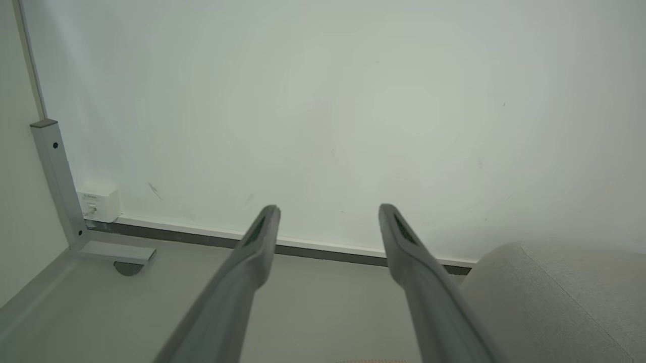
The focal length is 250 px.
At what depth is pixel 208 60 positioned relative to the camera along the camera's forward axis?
53.4 cm

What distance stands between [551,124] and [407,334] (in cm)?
69.9

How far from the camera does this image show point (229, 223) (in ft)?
2.438

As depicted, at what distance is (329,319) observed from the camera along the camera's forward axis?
2.130 ft

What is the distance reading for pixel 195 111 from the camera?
0.583 meters

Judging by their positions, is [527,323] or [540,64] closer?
[527,323]

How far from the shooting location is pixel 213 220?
734 millimetres

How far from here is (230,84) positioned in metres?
0.560

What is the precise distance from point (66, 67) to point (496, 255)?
109.5cm

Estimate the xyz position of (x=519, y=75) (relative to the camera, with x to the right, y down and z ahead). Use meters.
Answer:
(0.481, -0.291, 0.586)

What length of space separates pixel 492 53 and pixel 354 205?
0.512 metres

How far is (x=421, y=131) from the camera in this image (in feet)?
2.109

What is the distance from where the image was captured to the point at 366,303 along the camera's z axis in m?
0.720

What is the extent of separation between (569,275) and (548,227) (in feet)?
1.603

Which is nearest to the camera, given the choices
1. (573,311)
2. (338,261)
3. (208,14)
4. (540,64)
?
(573,311)

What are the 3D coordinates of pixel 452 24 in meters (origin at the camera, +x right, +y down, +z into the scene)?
(0.283, -0.375, 0.527)

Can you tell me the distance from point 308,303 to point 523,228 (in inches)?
30.26

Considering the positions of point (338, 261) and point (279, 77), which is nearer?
point (279, 77)

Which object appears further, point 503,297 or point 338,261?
point 338,261

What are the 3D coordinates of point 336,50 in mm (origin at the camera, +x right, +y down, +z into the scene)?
(28, -318, 540)

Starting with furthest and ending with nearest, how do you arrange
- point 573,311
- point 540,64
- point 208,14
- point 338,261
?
point 338,261, point 540,64, point 208,14, point 573,311

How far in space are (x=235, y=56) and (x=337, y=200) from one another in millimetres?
445

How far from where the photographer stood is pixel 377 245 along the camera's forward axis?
827mm
